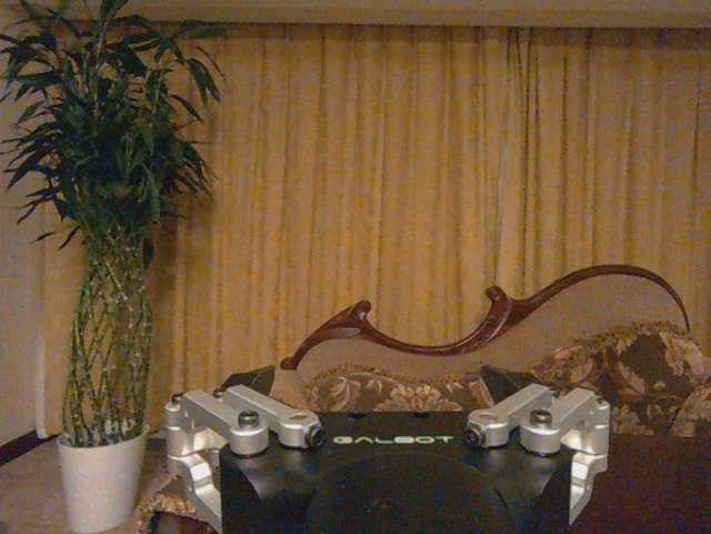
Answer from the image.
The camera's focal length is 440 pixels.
Estimate the camera's range to the surface at [22, 477]. Report lengths in m. Digits only.
Answer:
2.05
Which one's further back, the surface at [234, 52] or the surface at [110, 234]?
Answer:
surface at [234, 52]
Tell me how much more distant the surface at [340, 91] is than the surface at [343, 333]. Report lengths in m. Digits only.
Answer:
0.51
Can you tell how far the surface at [249, 224] is from the camera, in m? Digits only.
Answer:
2.40
Let me know the depth of the surface at [182, 338]. Report lengths in m. Digits only.
Answer:
2.41
